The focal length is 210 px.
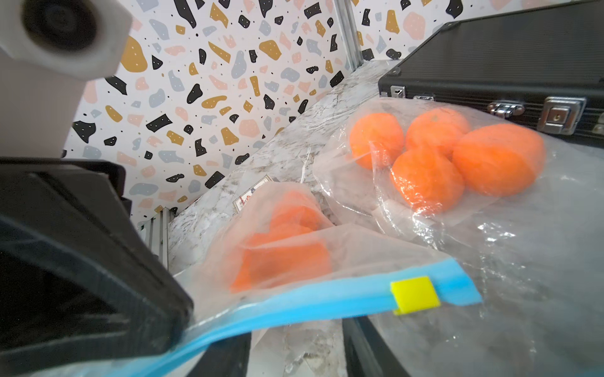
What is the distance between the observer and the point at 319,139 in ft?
1.543

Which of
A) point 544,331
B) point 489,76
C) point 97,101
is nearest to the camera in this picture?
point 544,331

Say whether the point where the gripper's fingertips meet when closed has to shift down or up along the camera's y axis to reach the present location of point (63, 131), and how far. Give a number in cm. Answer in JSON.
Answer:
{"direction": "up", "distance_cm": 7.6}

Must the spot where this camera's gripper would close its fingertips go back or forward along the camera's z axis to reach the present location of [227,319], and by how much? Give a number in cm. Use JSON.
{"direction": "back", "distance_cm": 2.4}

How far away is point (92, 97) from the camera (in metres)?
0.445

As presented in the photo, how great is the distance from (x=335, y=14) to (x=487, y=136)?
602 mm

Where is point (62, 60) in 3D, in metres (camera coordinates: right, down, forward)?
(-0.086, -0.043, 0.077)

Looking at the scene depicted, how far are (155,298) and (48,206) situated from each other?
0.046 meters

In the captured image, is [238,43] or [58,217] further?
[238,43]

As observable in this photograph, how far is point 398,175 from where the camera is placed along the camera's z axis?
0.739 feet

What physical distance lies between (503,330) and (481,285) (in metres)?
0.032

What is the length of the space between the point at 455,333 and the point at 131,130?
2.158ft

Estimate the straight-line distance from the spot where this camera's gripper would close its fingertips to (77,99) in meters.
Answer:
0.141

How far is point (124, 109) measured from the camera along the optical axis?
0.477m

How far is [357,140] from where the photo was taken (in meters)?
0.282

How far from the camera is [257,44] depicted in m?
0.559

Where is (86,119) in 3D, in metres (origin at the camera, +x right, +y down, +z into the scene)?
(-0.452, -0.136, 0.452)

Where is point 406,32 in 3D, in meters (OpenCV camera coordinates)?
(0.275, -0.365, 0.533)

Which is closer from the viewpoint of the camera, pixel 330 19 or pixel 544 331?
pixel 544 331

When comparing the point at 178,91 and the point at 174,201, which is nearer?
the point at 178,91

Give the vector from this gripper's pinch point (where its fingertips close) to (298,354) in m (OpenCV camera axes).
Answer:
(0.000, 0.109, 0.121)

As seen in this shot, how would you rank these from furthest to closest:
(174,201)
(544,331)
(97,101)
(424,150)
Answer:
(174,201) → (97,101) → (424,150) → (544,331)

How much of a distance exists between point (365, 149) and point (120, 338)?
263 millimetres

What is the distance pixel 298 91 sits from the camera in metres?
0.657

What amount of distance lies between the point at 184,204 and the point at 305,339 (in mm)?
529

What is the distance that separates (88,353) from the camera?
0.069m

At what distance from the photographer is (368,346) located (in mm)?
66
